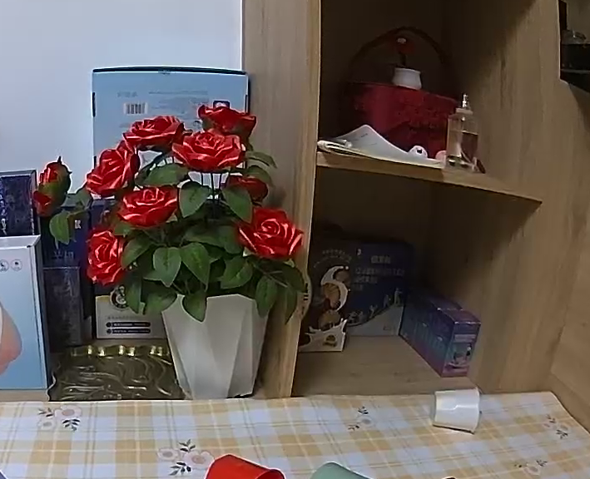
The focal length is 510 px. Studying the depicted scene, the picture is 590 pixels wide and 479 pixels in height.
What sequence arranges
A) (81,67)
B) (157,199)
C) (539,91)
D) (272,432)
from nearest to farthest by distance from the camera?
1. (157,199)
2. (272,432)
3. (539,91)
4. (81,67)

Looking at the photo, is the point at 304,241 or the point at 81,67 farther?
the point at 81,67

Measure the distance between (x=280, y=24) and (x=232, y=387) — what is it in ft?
1.750

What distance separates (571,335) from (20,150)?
3.504 ft

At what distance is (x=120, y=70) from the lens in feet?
2.661

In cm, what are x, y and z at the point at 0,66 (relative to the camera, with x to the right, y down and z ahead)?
(-51.4, -35.5, 81.4)

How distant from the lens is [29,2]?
31.60 inches

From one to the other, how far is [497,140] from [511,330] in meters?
0.330

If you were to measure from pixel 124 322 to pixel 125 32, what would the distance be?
551 mm

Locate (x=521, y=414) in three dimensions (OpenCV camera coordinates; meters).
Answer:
(0.401, 0.262, 0.778)

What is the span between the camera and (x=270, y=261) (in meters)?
0.643

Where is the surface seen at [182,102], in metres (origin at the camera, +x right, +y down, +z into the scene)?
(-0.180, -0.241, 0.856)

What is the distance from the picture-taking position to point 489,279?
90.0 centimetres

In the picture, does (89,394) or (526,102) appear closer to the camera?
(89,394)

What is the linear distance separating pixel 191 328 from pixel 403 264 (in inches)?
20.84

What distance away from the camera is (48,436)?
543mm

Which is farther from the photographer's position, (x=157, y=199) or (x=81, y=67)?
(x=81, y=67)

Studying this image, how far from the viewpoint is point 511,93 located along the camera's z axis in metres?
0.831

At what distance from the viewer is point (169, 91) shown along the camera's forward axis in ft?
2.769

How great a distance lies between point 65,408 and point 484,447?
60.0cm

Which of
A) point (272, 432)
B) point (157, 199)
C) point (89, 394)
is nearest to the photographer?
point (157, 199)

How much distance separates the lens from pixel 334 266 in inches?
36.24

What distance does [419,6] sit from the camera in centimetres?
97.9
